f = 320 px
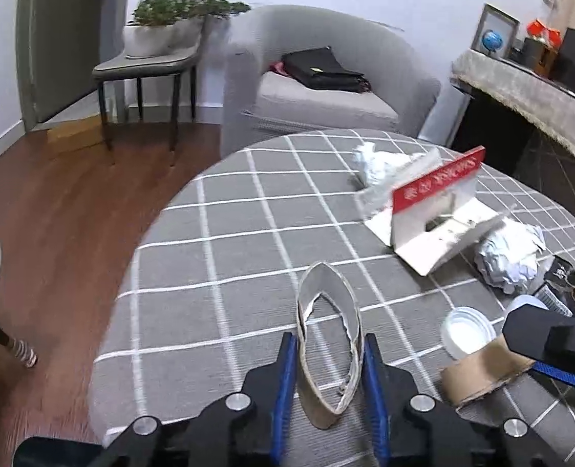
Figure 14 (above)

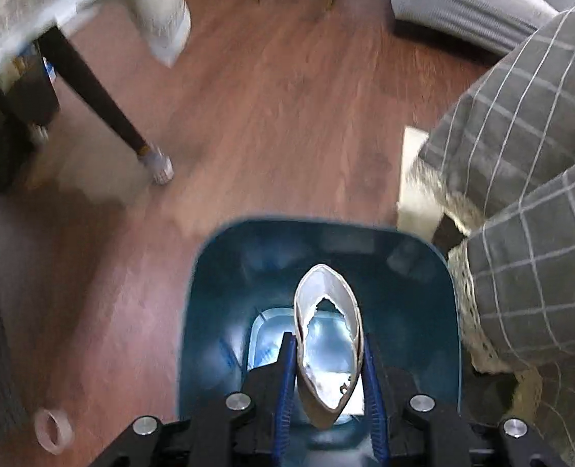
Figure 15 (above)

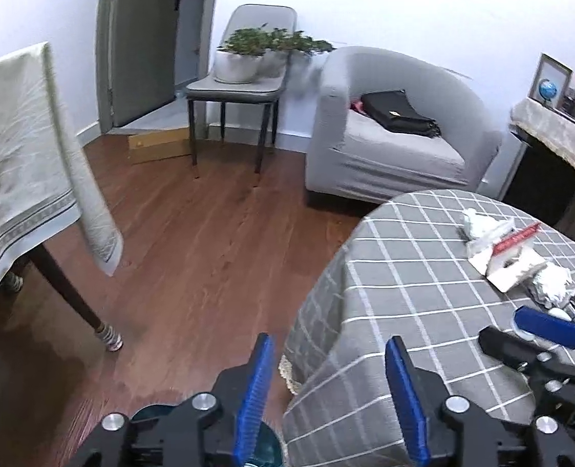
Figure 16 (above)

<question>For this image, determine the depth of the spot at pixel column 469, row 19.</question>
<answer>Somewhere near 113.0 cm.</answer>
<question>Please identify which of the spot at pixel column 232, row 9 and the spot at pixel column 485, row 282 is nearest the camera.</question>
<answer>the spot at pixel column 485, row 282</answer>
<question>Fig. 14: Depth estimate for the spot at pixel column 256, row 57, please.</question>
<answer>The depth is 83.1 cm.</answer>
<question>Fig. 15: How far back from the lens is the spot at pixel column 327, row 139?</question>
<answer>Estimated at 67.8 cm.</answer>
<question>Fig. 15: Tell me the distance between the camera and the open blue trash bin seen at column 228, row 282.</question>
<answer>Roughly 32.4 cm.</answer>
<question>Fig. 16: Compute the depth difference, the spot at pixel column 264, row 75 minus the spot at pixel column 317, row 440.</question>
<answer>The gap is 115.0 cm.</answer>
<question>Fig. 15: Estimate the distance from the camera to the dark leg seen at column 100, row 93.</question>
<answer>Around 39.8 cm.</answer>
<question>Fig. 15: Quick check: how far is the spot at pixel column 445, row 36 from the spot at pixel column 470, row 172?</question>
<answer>Around 110.3 cm.</answer>
